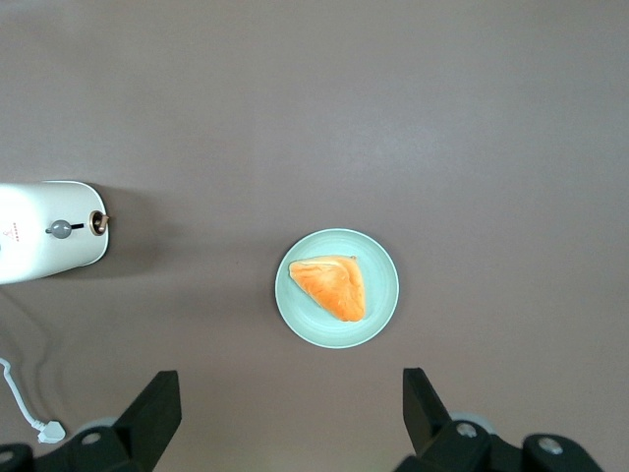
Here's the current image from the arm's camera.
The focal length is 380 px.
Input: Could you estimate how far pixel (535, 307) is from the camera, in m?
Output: 0.643 m
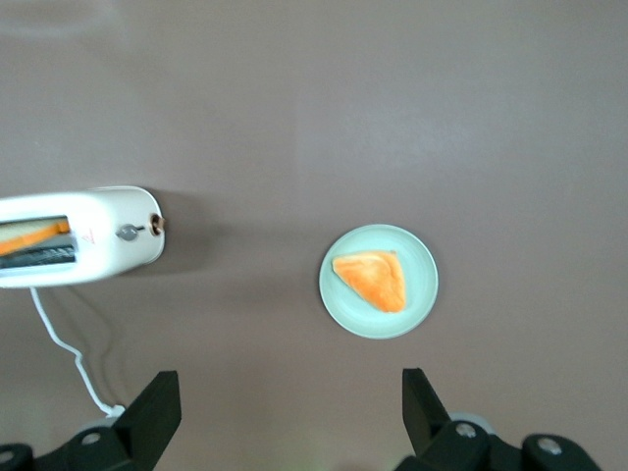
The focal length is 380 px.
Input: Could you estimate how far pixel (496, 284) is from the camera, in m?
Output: 0.658 m
